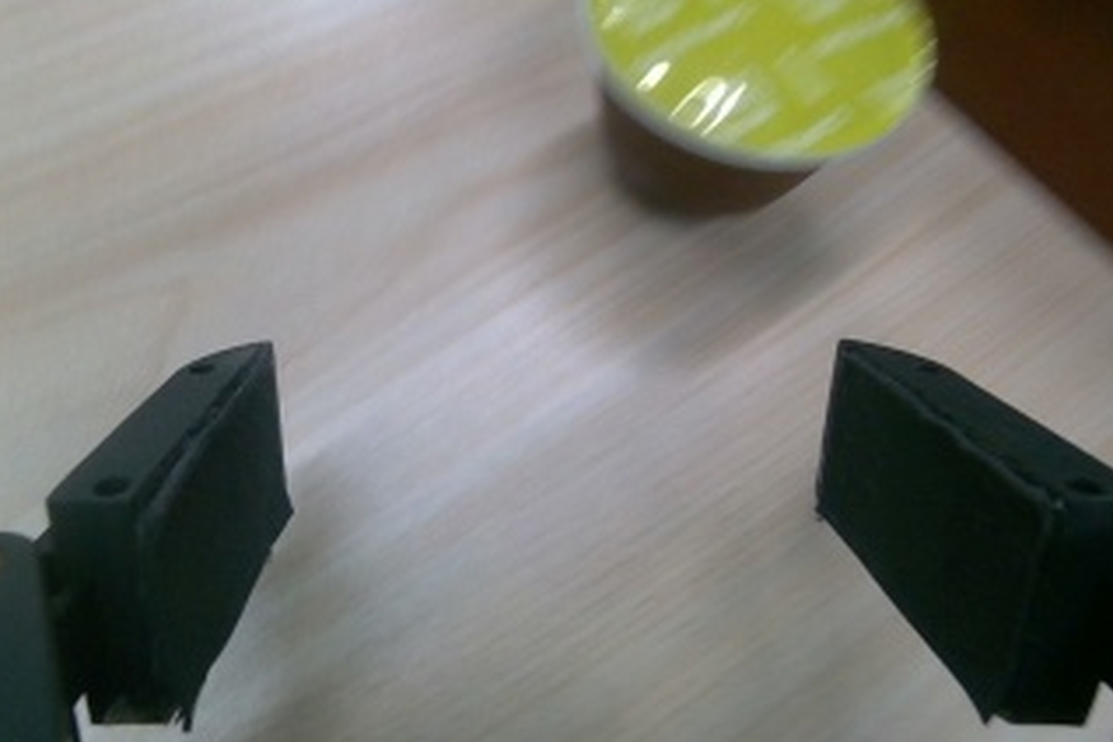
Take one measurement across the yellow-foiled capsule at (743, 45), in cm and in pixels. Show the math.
Real span ≈ 5.3 cm
Opposite edges: (596, 45), (932, 45)
Span in the image = 932 - 596 = 336 px
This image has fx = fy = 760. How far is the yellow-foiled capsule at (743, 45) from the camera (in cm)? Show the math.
Depth = focal length * real span / span in the image = 760 * 5.3 / 336 = 12.0 cm
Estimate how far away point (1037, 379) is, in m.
0.139
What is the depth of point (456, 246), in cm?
14.2
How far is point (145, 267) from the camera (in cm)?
13.7
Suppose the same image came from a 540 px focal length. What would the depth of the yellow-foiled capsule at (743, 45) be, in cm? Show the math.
Depth = focal length * real span / span in the image = 540 * 5.3 / 336 = 8.5 cm
